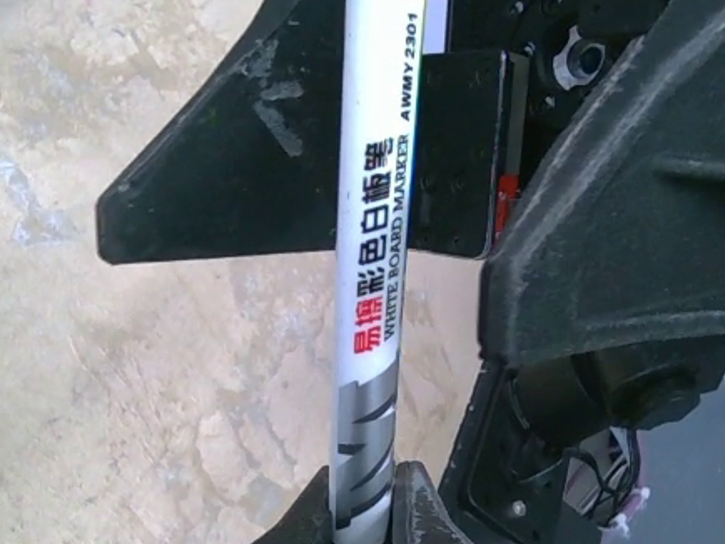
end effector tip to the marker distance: 0.09 metres
